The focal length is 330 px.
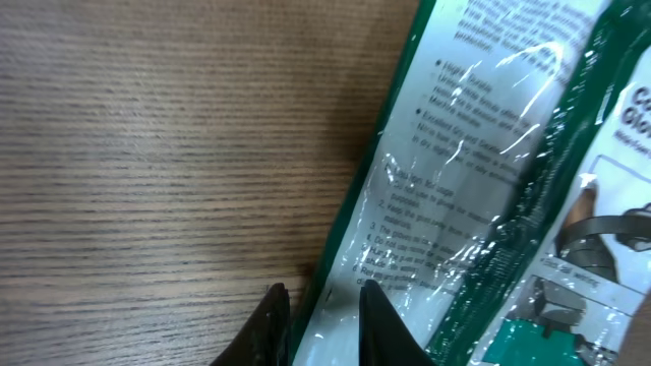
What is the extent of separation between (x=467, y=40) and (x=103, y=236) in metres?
0.126

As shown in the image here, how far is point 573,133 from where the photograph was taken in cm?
10.6

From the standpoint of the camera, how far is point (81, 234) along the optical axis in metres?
0.103

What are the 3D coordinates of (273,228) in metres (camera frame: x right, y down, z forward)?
(-0.018, 0.015, 0.112)

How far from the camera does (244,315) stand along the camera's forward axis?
0.381 ft

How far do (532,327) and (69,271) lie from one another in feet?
0.511

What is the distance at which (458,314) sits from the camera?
11.0cm

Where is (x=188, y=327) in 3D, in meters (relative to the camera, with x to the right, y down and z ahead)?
(-0.048, 0.050, 0.114)

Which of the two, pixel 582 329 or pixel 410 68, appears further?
pixel 582 329

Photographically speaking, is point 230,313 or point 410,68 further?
point 230,313

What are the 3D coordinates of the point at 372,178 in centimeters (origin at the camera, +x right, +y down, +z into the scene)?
(1.3, -0.1, 9.4)

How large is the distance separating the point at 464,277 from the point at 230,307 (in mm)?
80

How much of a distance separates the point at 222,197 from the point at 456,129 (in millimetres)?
76

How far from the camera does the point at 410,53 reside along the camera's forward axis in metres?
0.094

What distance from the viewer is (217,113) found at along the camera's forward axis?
0.104 m

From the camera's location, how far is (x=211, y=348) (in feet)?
0.381

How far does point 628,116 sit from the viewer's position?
0.111 m

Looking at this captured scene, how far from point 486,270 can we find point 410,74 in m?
0.067

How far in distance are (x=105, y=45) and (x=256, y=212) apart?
0.067m

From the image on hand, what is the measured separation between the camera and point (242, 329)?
0.211 feet
